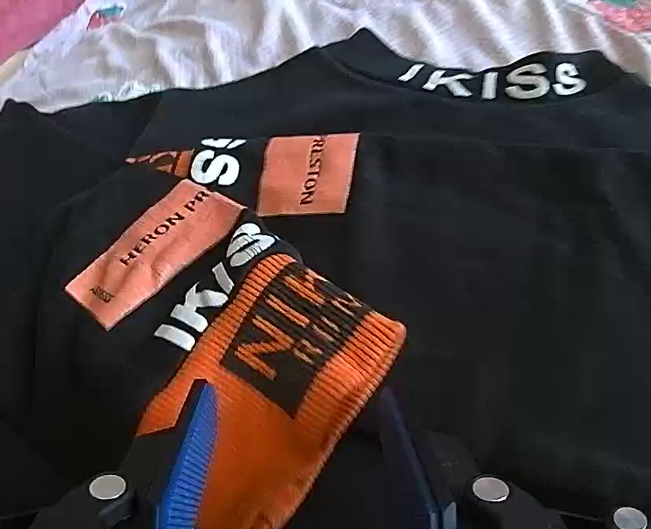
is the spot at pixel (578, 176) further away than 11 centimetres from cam yes
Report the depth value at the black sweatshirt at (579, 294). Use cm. 14.8 centimetres from the camera.
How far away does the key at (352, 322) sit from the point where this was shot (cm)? I can't see the key here.
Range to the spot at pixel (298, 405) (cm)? Depth: 13.0 centimetres.
